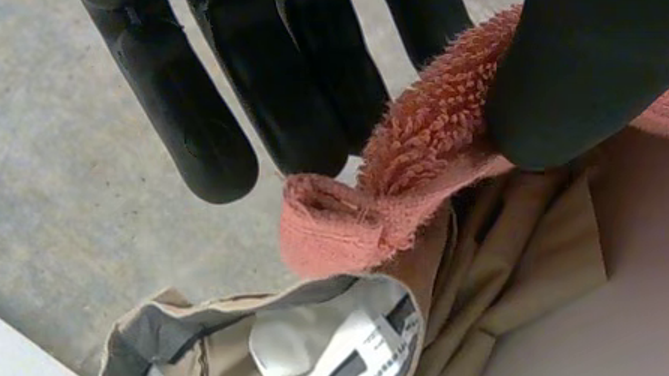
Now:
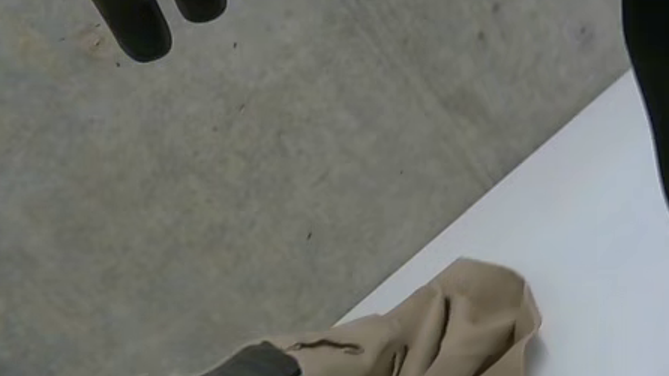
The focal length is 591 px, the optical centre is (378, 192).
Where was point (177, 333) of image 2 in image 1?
[208, 261]
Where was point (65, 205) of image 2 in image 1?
[74, 141]
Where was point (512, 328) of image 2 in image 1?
[568, 174]
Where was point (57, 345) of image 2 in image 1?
[88, 286]
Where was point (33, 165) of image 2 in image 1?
[35, 102]
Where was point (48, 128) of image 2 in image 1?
[44, 60]
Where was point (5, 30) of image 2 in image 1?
out of view
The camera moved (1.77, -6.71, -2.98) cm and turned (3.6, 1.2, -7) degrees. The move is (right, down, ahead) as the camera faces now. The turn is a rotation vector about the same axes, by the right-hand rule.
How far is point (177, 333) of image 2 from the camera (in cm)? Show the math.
Same point in image 1: (208, 261)
Lens distortion: small
Without the rotation = (208, 261) rotated by (-3.6, -1.2, 7) degrees = (184, 277)
Disparity in y = 277 - 333 = -56 px
Pixels from centre = 277 - 192 = 85 px
Depth = (focal length * move down - pixels from centre * move ahead) / disparity = (591 * (-6.71) - 85 * (-2.98)) / (-56) = (-3965.61 - (-253.3)) / (-56) = -3712.31 / (-56) = 66.3 cm
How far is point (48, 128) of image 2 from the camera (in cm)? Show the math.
Same point in image 1: (44, 60)
Lens distortion: small
Without the rotation = (44, 60) rotated by (-3.6, -1.2, 7) degrees = (49, 57)
Disparity in y = 57 - 128 = -71 px
Pixels from centre = 57 - 192 = -135 px
Depth = (focal length * move down - pixels from centre * move ahead) / disparity = (591 * (-6.71) - (-135) * (-2.98)) / (-71) = (-3965.61 - 402.3) / (-71) = -4367.91 / (-71) = 61.5 cm
